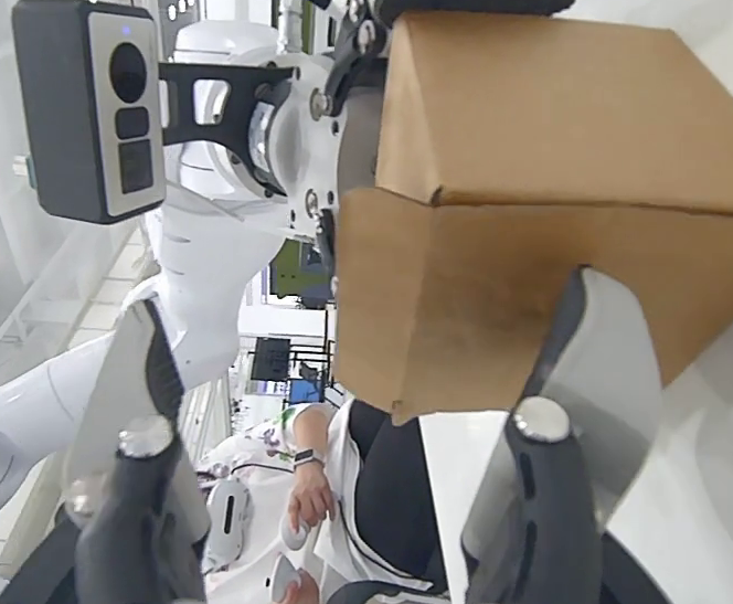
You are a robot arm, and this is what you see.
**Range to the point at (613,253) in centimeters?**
10.5

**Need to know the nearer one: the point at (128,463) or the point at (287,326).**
point at (128,463)

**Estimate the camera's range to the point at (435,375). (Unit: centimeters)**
13.6

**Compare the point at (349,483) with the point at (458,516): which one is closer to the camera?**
point at (458,516)

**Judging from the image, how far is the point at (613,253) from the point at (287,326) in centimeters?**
588.1

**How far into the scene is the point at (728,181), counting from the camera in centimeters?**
10.0

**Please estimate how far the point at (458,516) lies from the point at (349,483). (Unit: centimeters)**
61.6

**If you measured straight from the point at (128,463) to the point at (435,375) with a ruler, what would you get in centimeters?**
7.8

